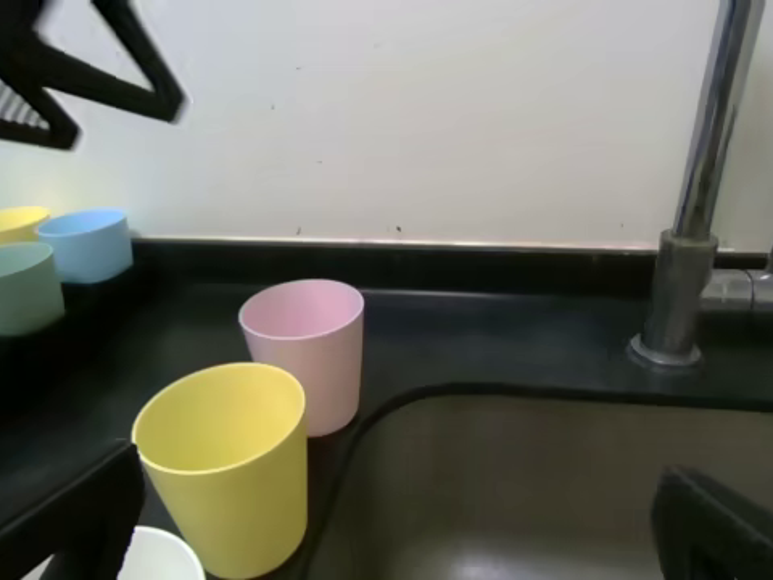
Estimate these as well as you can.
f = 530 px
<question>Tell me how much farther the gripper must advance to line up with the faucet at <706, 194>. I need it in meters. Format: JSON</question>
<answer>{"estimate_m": 0.277}</answer>
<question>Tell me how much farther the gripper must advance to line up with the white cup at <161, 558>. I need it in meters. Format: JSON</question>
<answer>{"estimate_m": 0.086}</answer>
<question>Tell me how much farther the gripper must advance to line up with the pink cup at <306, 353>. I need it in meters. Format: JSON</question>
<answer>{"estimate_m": 0.174}</answer>
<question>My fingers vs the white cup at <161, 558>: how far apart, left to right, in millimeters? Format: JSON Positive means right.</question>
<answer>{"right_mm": -115}</answer>
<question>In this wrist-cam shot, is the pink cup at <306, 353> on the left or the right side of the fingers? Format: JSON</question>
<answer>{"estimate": "left"}</answer>
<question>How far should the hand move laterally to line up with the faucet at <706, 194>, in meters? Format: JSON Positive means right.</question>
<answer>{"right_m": 0.204}</answer>
